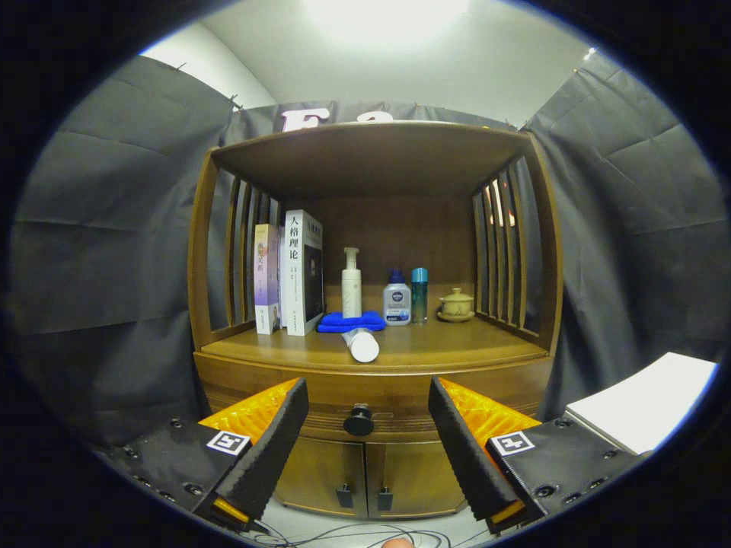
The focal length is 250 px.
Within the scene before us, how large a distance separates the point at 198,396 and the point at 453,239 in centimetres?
109.2

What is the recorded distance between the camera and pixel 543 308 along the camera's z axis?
30.3 cm

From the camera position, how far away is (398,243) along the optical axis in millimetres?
651

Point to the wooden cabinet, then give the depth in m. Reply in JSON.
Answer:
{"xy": [372, 228], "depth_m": 0.660}

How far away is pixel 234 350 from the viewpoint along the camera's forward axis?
1.089 ft

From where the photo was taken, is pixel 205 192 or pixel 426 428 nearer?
pixel 426 428

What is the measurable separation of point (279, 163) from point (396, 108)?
4.675ft

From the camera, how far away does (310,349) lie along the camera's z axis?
364 millimetres

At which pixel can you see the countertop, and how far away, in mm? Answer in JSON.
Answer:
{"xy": [459, 346], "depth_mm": 356}

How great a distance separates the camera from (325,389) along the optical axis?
283mm

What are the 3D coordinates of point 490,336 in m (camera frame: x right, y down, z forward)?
(0.228, 0.128, 0.401)

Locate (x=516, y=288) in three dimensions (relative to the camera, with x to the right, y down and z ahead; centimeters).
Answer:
(28.8, 3.0, 41.4)

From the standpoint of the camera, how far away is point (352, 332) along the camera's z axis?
398mm

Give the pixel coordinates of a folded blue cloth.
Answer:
(349,323)

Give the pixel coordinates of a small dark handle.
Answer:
[344, 496]

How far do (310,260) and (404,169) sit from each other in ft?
0.98

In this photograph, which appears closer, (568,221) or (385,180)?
(385,180)

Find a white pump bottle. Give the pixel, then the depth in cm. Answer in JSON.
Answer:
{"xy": [350, 285], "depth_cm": 54.1}

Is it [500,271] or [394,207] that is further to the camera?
[394,207]

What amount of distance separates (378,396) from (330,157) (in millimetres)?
465

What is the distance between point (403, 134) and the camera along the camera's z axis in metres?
0.35

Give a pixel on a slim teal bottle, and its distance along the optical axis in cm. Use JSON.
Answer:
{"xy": [419, 294], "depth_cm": 53.9}

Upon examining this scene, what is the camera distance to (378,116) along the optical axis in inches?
50.59
